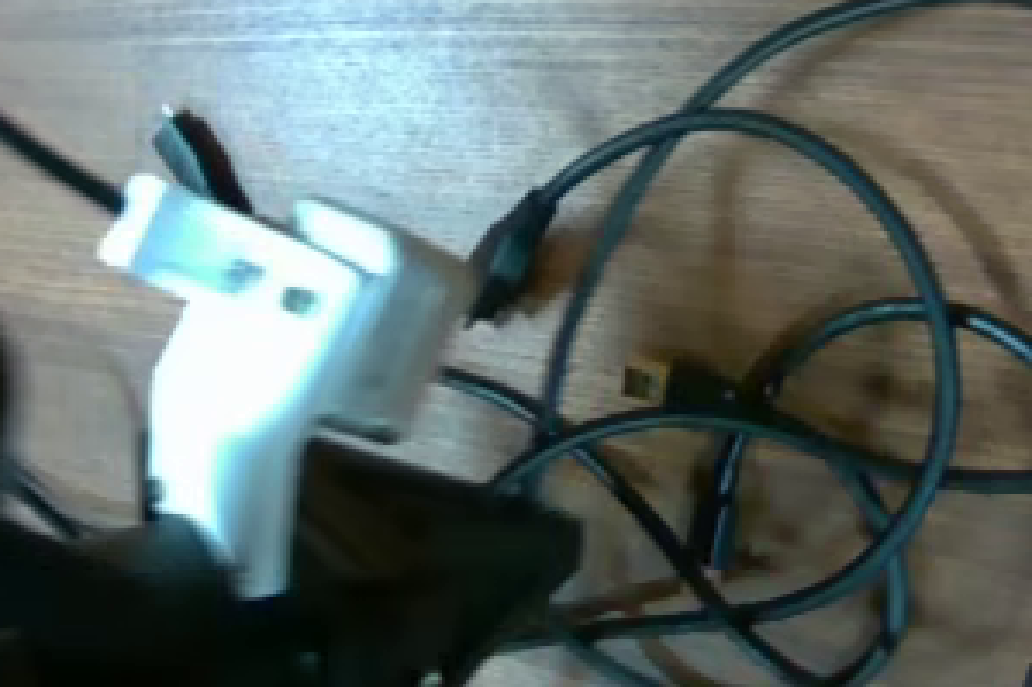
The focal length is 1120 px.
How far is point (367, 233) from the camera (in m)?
0.215
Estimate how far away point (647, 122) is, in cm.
31.3
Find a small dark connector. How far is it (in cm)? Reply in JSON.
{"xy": [505, 250], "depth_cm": 32.1}
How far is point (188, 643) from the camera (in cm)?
20.8
